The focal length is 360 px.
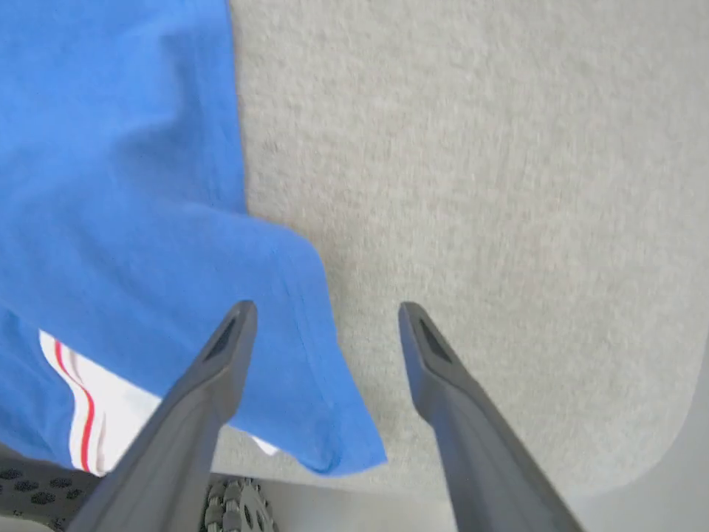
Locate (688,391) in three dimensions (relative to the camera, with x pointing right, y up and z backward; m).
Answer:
(0.212, -0.080, -0.230)

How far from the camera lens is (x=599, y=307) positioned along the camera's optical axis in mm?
211

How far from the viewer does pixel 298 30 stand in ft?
0.597

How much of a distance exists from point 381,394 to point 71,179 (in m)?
0.170

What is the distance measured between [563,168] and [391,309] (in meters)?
0.122

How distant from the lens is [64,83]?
153 mm

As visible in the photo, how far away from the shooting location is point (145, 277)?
141 mm

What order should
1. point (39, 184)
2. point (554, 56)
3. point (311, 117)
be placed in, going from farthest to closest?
point (554, 56) > point (311, 117) > point (39, 184)

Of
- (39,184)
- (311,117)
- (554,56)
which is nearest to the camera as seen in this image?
(39,184)

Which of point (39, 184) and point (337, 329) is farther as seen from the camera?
point (337, 329)

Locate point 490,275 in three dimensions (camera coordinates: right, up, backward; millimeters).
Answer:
(72, -5, -197)

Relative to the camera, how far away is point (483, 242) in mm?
196

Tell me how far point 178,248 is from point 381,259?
0.095m

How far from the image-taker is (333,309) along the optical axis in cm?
18.2

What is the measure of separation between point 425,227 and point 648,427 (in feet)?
0.631

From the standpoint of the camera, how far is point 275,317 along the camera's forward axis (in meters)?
0.162

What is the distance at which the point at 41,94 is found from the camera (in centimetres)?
15.0

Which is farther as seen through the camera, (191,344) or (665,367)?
(665,367)

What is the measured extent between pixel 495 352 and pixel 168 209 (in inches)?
6.92

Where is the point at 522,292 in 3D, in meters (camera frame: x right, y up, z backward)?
(0.090, -0.015, -0.201)

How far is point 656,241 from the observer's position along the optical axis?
0.221 m

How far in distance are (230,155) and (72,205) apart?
6.8 centimetres

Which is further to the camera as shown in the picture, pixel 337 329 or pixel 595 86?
pixel 595 86
